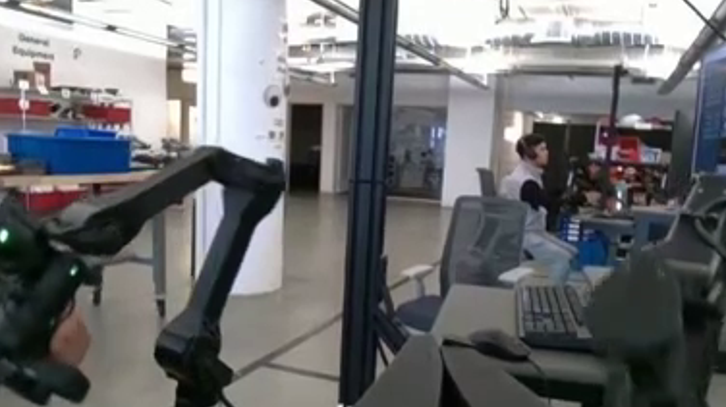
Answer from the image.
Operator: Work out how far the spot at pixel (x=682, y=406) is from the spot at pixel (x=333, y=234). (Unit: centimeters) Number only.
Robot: 506.7
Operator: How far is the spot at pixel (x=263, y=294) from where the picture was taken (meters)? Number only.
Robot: 4.717
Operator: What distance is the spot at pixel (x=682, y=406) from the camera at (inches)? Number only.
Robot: 16.2
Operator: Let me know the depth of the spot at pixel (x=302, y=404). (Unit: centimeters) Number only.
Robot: 288.9
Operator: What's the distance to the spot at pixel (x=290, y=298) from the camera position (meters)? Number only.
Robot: 4.634
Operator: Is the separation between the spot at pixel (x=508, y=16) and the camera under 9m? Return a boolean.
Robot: True
